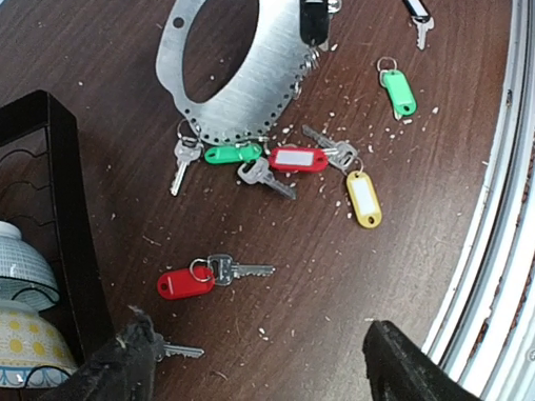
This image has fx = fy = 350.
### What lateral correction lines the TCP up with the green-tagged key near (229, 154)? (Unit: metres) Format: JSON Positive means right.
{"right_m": -0.027}

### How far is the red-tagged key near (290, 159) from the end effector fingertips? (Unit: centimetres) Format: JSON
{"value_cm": 19.6}

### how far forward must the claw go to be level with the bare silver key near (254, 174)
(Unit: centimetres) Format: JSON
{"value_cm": 19.3}

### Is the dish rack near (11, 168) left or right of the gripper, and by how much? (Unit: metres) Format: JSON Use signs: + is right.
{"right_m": -0.263}

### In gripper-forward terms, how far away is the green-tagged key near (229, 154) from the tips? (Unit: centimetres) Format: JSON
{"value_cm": 20.6}

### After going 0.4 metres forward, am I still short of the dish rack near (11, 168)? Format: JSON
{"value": false}

